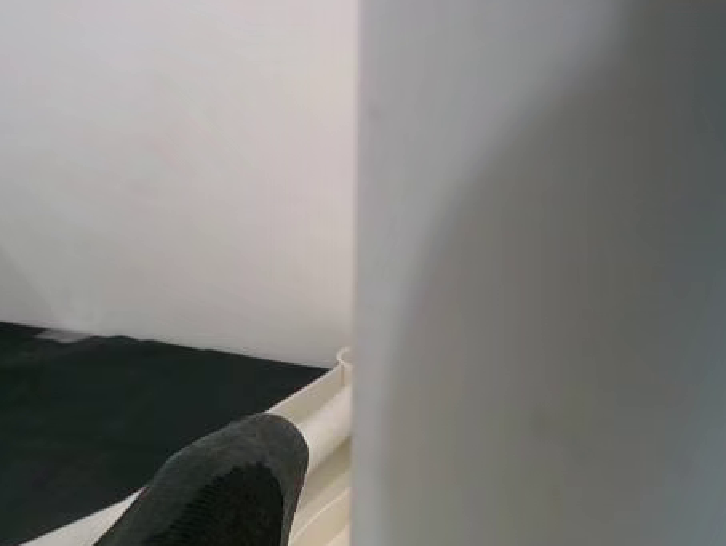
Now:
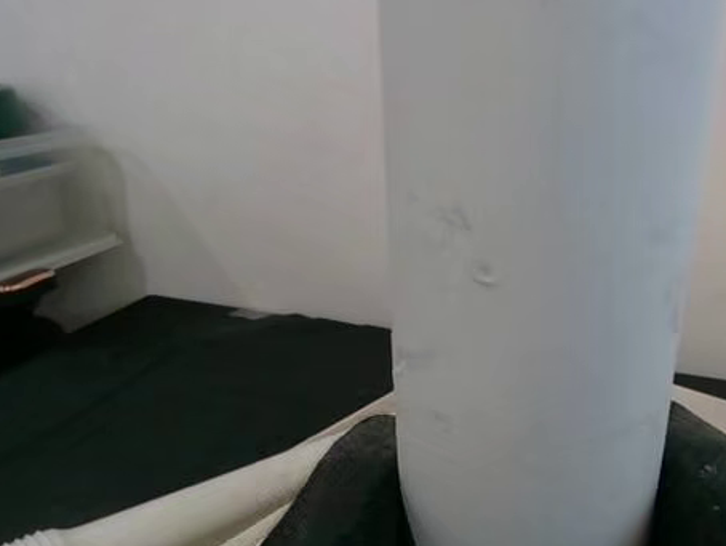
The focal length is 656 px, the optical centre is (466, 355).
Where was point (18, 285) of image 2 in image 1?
out of view
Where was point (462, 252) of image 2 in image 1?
moved
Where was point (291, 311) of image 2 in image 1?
[115, 332]
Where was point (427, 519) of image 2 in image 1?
moved
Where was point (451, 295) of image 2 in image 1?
moved
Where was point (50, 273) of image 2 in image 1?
out of view
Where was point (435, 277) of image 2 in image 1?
moved
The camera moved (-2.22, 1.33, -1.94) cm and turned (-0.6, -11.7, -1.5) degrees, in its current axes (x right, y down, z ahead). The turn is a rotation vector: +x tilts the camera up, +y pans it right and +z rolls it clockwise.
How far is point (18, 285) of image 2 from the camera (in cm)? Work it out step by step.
Match in image 1: out of view, so can't triangulate
Estimated depth: about 73.4 cm
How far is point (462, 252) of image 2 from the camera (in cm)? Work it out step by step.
Match in image 1: it moved, so can't triangulate
Estimated depth: about 6.1 cm
